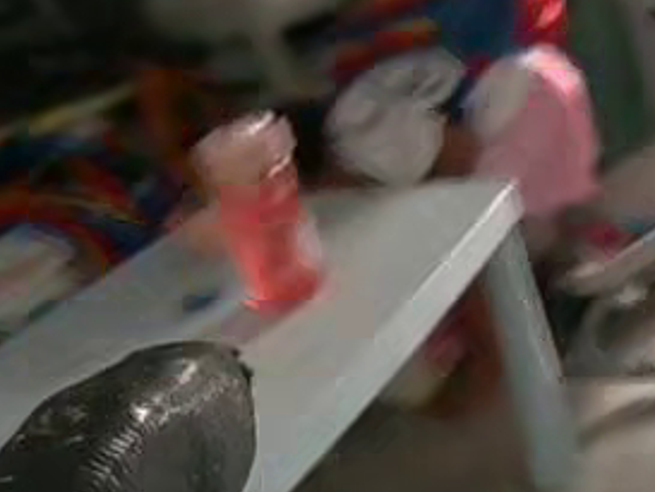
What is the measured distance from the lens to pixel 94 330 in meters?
1.12

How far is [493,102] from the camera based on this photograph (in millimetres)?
1324

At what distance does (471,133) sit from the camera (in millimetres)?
1339

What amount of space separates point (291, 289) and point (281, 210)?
81 millimetres

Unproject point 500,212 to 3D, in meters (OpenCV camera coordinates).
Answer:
(0.199, -0.038, 1.119)

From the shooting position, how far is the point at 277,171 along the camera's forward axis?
100.1cm

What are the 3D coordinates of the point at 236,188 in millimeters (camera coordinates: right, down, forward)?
(-85, -54, 1000)

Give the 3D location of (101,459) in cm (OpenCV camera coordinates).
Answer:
(-1.7, 1.6, 7.6)

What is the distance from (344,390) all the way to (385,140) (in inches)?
21.27

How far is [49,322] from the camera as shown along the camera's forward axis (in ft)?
3.85

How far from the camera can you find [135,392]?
8.7 cm

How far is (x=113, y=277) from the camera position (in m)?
1.25

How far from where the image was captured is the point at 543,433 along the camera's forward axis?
1248mm

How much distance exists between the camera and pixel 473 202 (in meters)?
1.13
